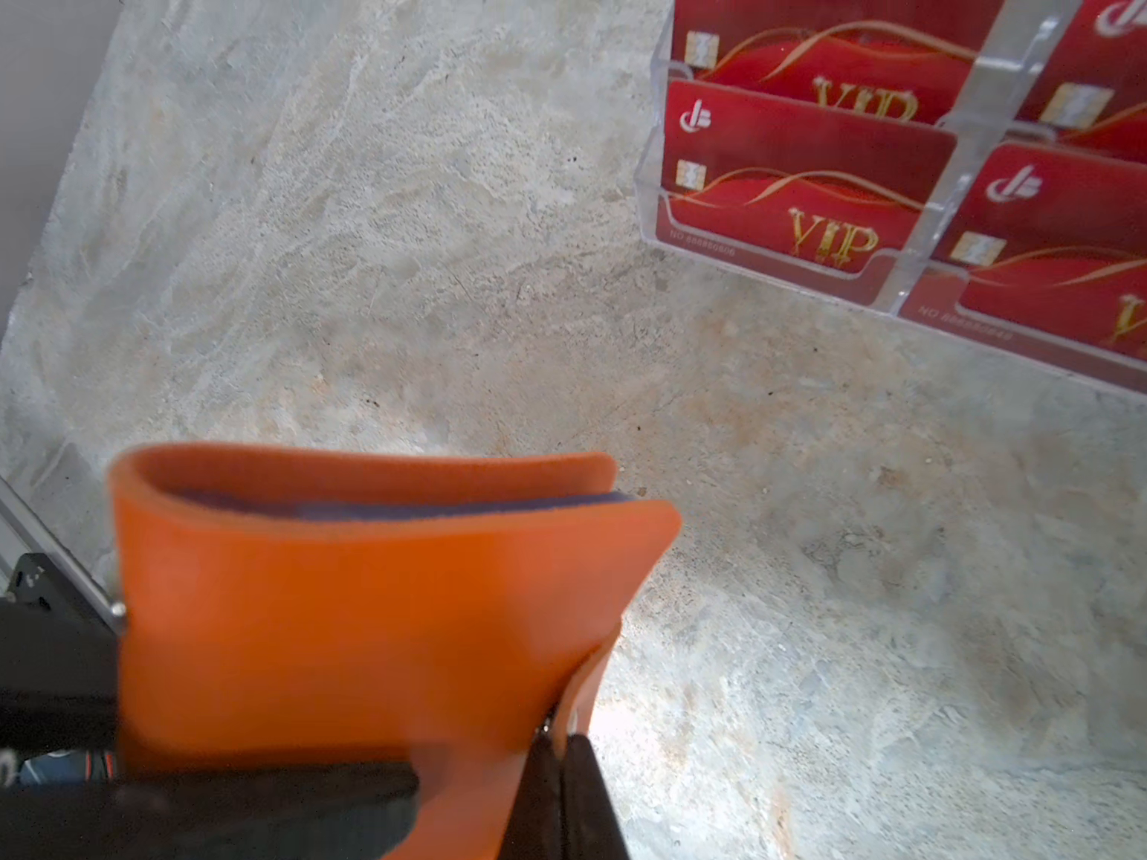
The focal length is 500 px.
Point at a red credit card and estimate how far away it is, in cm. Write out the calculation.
Position in the image: (807, 180)
Edges: (664, 156), (922, 206)
Apparent span = √((922 - 664)² + (206 - 156)²) = 263 px
Physical span ≈ 8.5 cm
Depth = focal length · physical span / apparent span = 500 · 8.5 / 263 = 16.2 cm
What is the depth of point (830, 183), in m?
0.16
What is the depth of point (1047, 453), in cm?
16.2
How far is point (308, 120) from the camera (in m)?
0.29
